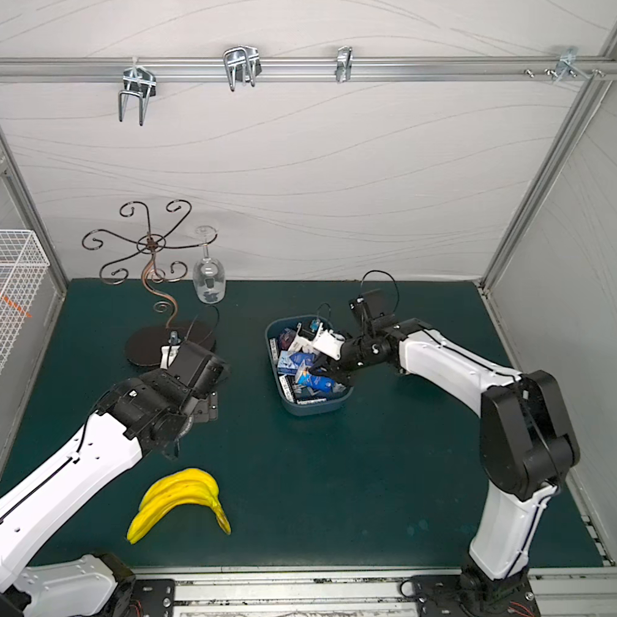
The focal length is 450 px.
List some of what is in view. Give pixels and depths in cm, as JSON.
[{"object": "copper glass rack stand", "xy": [154, 245], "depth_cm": 86.7}, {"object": "yellow banana bunch", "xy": [190, 486], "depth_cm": 82.2}]
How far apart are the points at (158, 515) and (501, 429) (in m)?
0.603
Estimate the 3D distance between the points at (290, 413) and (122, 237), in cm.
50.5
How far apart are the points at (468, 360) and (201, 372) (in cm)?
35.5
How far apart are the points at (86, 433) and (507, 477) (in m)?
0.481
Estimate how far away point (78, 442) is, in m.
0.483
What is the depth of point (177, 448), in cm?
66.5
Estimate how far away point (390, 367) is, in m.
0.714
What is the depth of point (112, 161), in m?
0.993
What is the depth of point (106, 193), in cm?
103.9
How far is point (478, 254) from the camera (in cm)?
120.8
